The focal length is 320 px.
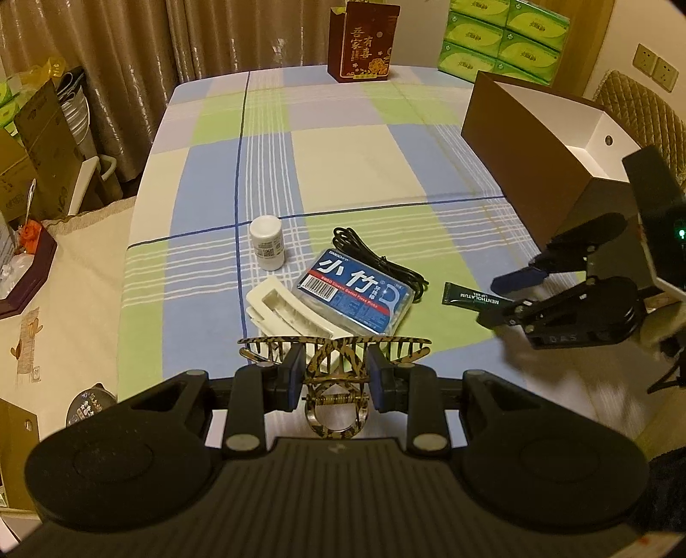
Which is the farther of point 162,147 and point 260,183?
point 162,147

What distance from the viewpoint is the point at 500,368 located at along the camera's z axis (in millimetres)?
237

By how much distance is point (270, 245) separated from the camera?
0.851ft

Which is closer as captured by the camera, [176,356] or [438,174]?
[176,356]

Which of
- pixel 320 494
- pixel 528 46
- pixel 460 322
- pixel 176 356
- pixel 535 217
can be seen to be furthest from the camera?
pixel 528 46

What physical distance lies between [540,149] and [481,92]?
14.0 centimetres

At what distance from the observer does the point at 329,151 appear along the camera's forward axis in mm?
393

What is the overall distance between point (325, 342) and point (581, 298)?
6.85 inches

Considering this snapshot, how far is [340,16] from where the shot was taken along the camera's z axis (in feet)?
1.391

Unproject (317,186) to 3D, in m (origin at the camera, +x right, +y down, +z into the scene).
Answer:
(-0.023, -0.099, 0.352)

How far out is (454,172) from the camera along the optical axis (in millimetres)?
387

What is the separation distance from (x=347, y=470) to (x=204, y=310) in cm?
23.6

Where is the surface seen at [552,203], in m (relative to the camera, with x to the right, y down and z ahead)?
(0.233, -0.077, 0.285)

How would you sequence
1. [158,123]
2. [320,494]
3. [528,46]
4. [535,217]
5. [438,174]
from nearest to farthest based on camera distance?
[320,494] < [535,217] < [438,174] < [528,46] < [158,123]

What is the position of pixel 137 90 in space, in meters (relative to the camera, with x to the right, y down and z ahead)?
(-0.878, -0.810, 1.035)

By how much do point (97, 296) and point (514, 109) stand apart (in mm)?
809

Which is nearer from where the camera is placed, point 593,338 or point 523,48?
point 593,338

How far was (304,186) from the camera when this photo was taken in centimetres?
35.2

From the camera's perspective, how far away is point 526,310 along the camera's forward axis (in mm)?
207

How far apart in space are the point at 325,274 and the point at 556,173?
0.264 meters

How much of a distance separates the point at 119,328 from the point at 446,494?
294 millimetres

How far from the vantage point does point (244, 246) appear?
0.300m

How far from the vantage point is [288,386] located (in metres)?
0.101
